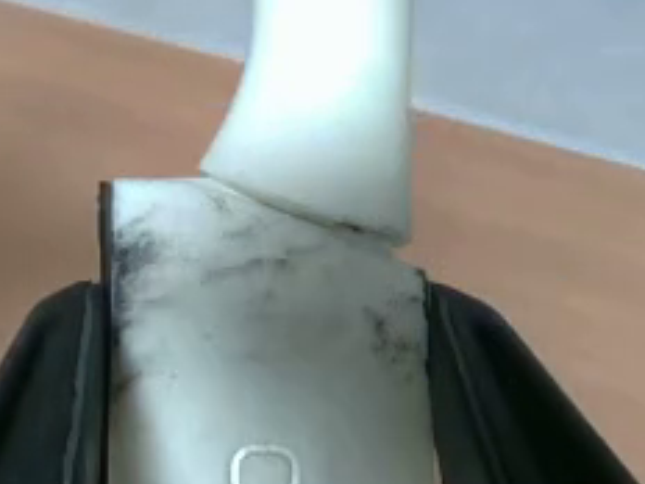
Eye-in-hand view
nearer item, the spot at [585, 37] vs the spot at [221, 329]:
The spot at [221, 329].
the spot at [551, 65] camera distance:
63.9 cm.
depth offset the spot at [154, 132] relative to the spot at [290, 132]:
56.0 cm.
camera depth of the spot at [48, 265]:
59.4 cm.
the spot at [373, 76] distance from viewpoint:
13.4 cm.
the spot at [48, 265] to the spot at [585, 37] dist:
37.6 cm.
